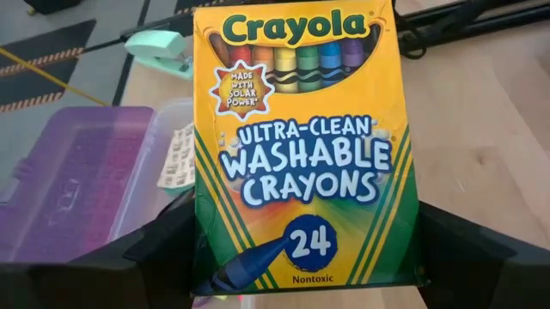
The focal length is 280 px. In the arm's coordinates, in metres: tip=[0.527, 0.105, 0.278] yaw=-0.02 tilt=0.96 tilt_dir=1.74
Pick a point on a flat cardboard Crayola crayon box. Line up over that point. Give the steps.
Flat cardboard Crayola crayon box: pixel (301, 146)
Going straight down, the gripper lands at: (302, 205)
Error right in the picture ~ 0.006 m
Error up in the picture ~ 0.007 m
Picture right, in the arm's axes = (cos(yaw), sin(yaw)) = (cos(-0.02), sin(-0.02)) = (1.000, -0.020)
Picture up, in the arm's axes = (-sin(yaw), cos(yaw)) = (0.020, 1.000)
Move = error right * picture right + error up * picture up = 0.006 * (1.000, -0.020) + 0.007 * (0.020, 1.000) = (0.006, 0.007) m
Goal = tip + move = (0.527, 0.105) + (0.006, 0.007) = (0.533, 0.112) m
Distance to move = sqrt(0.006**2 + 0.007**2) = 0.009 m
Lined up before moving (within 0.02 m)? 0.009 < 0.02, so yes
